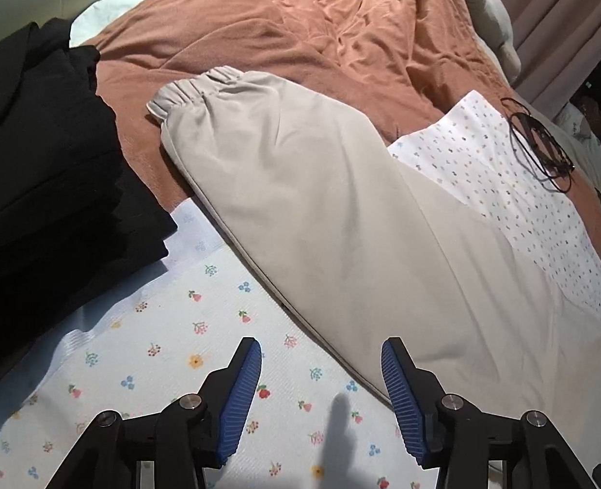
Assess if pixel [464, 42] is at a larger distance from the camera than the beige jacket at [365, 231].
Yes.
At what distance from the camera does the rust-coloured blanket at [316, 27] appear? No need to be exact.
40 cm.
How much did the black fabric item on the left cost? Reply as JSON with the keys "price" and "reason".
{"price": null, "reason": "The photo doesn't show what the item cost."}
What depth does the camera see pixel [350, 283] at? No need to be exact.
19 cm.
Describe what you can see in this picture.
Clothes and fabrics are spread out on what looks like a bed, with a beige garment lying across the middle and dark folded fabric on the left. Under and around them are white fabric with small colourful prints and a rumpled reddish-brown cover. Two gripper fingers with blue pads reach in from the bottom edge.
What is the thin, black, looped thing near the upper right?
It looks like a coiled cable or cord.
